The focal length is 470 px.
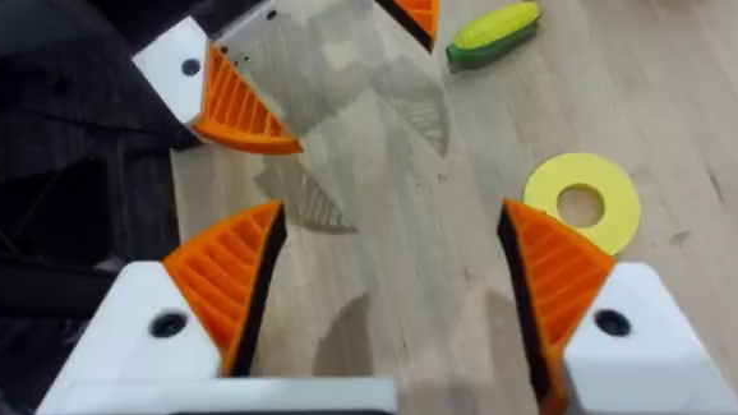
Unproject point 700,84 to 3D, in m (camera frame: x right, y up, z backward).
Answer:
(0.282, 0.105, -0.390)

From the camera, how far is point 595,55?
16.23 inches

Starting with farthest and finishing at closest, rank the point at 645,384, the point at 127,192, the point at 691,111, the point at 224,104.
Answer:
the point at 127,192, the point at 691,111, the point at 224,104, the point at 645,384

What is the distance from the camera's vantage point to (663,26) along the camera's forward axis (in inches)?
16.14

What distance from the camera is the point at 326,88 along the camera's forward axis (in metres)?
0.447

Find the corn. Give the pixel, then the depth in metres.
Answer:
(494,35), 0.398 metres

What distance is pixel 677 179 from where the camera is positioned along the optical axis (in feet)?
1.220

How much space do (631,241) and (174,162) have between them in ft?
1.341

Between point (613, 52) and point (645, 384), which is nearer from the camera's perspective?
point (645, 384)

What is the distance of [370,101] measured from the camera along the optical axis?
435 millimetres

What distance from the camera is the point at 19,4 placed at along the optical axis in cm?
34.2

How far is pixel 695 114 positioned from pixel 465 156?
0.633 ft

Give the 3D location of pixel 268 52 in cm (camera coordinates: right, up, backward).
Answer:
(-10.0, 15.5, -46.8)

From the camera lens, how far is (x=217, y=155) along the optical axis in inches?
17.52

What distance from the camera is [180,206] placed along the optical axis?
0.437 m

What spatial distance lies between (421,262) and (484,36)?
0.660 feet

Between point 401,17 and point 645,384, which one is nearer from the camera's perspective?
point 645,384

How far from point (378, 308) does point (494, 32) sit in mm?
254
